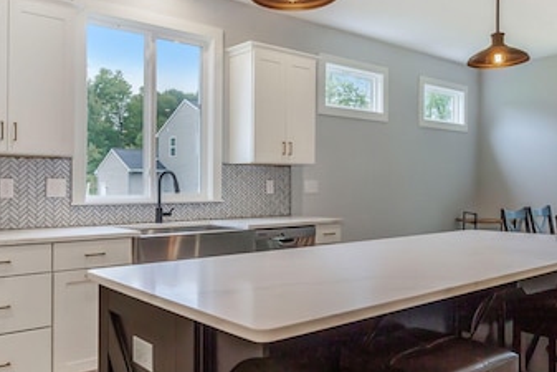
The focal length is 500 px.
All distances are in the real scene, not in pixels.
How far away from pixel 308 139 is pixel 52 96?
2.10 meters

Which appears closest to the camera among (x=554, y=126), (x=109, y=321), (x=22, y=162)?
(x=109, y=321)

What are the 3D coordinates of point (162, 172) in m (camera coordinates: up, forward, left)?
(0.10, 3.90, 0.89)

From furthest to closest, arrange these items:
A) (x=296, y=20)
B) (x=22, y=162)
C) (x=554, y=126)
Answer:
1. (x=554, y=126)
2. (x=296, y=20)
3. (x=22, y=162)

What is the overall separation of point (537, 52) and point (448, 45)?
1.13 m

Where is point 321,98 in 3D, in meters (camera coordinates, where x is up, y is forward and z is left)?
(0.85, 4.96, -0.42)

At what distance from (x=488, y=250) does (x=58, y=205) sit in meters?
2.68

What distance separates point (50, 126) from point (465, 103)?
514 cm

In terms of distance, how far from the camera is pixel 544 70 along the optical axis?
6.02 m

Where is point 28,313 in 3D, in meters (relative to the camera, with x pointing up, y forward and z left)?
(-0.70, 2.75, 1.36)

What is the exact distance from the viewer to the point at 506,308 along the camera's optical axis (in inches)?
89.1

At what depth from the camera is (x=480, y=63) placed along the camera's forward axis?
2.77 m

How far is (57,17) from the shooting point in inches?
127

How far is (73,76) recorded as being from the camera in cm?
334

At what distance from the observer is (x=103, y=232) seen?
3.10 meters

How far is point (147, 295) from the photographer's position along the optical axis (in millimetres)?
1346

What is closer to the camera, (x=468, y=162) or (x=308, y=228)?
(x=308, y=228)

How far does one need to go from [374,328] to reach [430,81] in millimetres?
4964

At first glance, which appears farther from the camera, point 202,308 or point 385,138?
point 385,138

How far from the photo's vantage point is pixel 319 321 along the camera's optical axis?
1110 mm

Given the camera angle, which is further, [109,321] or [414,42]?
[414,42]

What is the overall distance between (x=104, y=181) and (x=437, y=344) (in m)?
2.80

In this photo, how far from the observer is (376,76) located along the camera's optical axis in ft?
18.2
